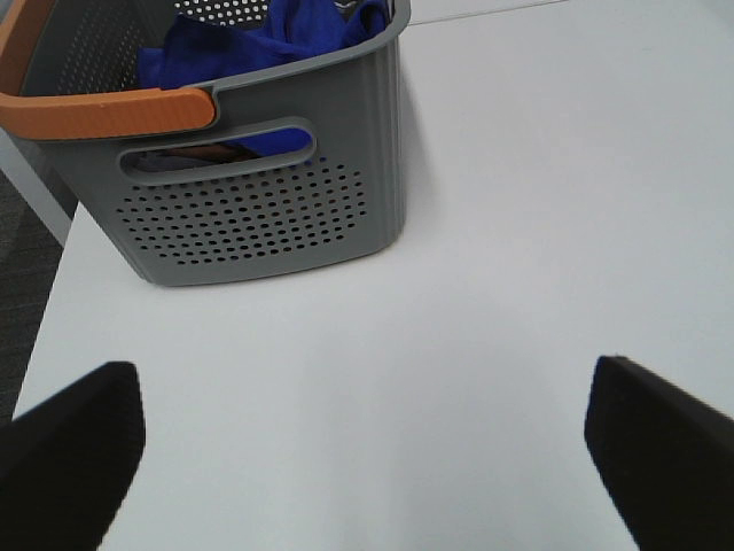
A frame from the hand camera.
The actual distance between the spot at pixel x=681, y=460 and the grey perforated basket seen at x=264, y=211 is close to 33 cm.
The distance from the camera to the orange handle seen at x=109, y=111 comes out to 31 cm.
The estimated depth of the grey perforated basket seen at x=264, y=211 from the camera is 40 cm.
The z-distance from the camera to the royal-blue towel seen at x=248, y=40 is 49 cm.
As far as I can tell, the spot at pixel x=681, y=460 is 9 cm from the camera.
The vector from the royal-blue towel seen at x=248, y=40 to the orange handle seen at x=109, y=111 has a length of 21 cm.
